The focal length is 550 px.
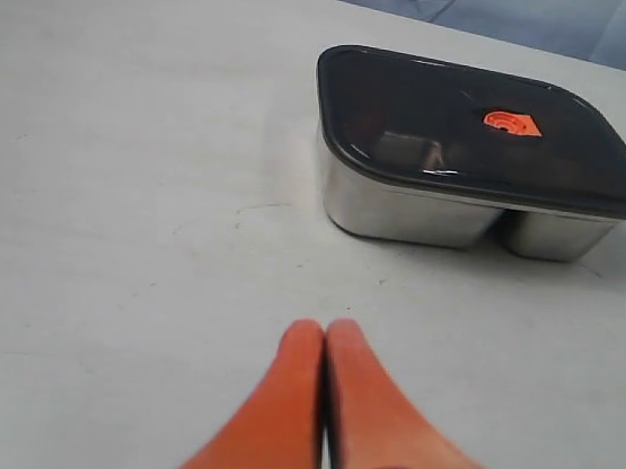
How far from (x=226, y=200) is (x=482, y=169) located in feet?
0.525

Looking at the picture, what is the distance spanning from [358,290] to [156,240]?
0.121 meters

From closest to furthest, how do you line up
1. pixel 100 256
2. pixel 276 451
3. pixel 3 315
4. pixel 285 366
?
pixel 276 451 → pixel 285 366 → pixel 3 315 → pixel 100 256

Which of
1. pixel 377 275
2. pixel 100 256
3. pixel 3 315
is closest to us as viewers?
pixel 3 315

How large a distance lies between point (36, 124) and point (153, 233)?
4.76 inches

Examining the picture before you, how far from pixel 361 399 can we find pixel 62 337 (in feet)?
0.733

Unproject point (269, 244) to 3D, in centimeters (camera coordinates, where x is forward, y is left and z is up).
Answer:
(34.1, 2.7, -0.6)

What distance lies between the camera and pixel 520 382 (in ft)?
1.028

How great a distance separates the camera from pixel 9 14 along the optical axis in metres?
0.449

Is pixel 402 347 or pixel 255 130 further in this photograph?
pixel 255 130

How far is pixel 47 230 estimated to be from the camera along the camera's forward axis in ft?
1.015

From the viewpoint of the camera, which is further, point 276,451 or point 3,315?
point 3,315

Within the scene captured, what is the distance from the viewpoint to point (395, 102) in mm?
367

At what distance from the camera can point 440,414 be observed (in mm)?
287

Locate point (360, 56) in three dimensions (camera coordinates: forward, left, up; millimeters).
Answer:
(406, -35, 131)

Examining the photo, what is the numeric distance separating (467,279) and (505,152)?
84mm

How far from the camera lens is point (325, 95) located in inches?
14.02

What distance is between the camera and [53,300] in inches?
11.02

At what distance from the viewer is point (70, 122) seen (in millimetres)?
375

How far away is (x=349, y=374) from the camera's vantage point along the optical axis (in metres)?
0.092

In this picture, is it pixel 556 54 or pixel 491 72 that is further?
pixel 556 54

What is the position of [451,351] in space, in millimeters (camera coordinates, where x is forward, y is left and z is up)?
(317, -78, -66)

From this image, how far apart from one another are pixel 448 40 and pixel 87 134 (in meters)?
0.426
